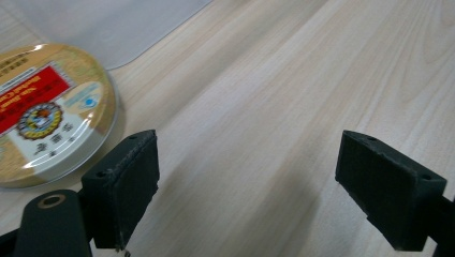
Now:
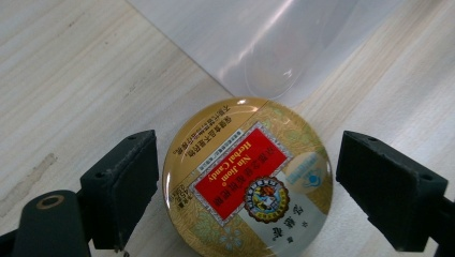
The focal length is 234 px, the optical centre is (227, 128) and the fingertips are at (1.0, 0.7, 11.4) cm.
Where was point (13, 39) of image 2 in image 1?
out of view
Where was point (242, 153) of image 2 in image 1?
[29, 85]
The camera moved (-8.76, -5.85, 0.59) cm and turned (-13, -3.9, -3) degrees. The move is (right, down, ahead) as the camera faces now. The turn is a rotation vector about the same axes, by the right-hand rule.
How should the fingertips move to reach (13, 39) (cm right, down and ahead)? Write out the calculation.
Match in image 1: out of view, so can't triangulate
Depth by eye ≈ 13.7 cm
Right of the camera ≈ -12.7 cm
Down from the camera ≈ -5.3 cm
From the fingertips = (right, down, depth) - fingertips = (-12.7, -5.3, 13.7) - (1.0, 0.7, 11.4) = (-13.7, -6.0, 2.3) cm
Would the fingertips close on that exact spot? no
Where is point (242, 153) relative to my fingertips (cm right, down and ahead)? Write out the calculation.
Match in image 1: (29, 85)
Lens distortion: small
Without the rotation = (29, 85) rotated by (13, 3.9, 3) degrees = (46, 20)
Parallax in x = 46 - 242 = -196 px
Pixels from centre = 46 - 227 = -181 px
Depth = (focal length × move right - pixels from centre × move ahead) / parallax = (234 × (-8.76) - (-181) × 0.59) / (-196) = (-2049.84 - (-106.79)) / (-196) = -1943.05 / (-196) = 9.9 cm
Right of the camera = (x - centre x) × depth / focal length = (242 - 227) × 9.9 / 234 = 0.6 cm
Down from the camera = (y - centre y) × depth / focal length = (153 - 128) × 9.9 / 234 = 1.1 cm
From the fingertips = (right, down, depth) - fingertips = (0.6, 1.1, 9.9) - (1.0, 0.7, 11.4) = (-0.4, 0.4, -1.5) cm
Would the fingertips close on that exact spot? yes
